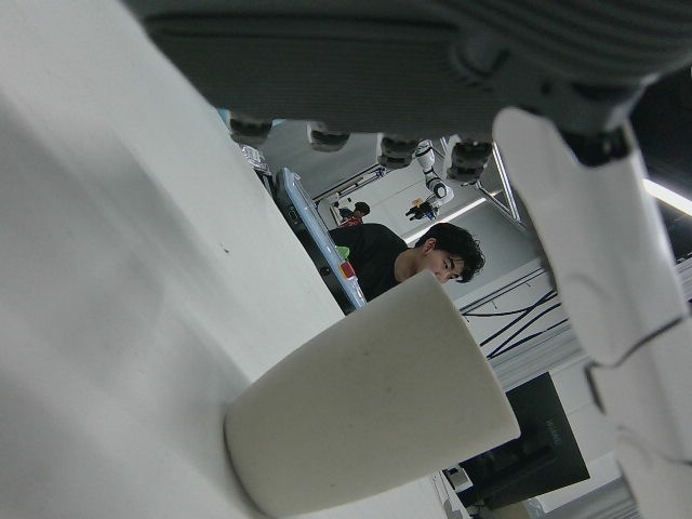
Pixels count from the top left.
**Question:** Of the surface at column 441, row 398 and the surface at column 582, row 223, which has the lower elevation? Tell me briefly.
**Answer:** The surface at column 441, row 398 is lower.

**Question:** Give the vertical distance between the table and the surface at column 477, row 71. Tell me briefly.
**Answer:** Its height is 0.118m.

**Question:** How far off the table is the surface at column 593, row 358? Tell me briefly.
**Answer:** Its height is 0.115m.

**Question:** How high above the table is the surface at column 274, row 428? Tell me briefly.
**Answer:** It's 0.024m up.

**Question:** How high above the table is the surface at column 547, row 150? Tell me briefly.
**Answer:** It's 0.122m up.

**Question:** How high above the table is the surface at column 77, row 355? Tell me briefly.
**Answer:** Its height is 0.000m.

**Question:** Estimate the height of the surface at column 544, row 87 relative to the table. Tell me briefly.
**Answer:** It's 0.124m up.

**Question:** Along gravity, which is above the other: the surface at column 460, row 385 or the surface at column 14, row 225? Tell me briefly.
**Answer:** The surface at column 460, row 385 is higher.

